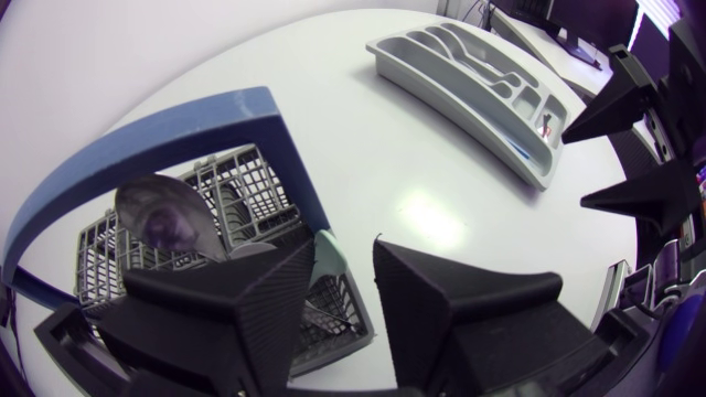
From this vantage point, how far off is the pale green cutlery handle at column 330, row 261, in cm? Leave out the unit.
Answer: 12.1
Quick one: depth of the blue handle at column 221, row 139, in cm? Leave out the unit.
Answer: 6.0
Estimate the distance from the camera to the spoon bowl at column 166, row 221. Use cm. Leave out the unit.
Answer: 8.7
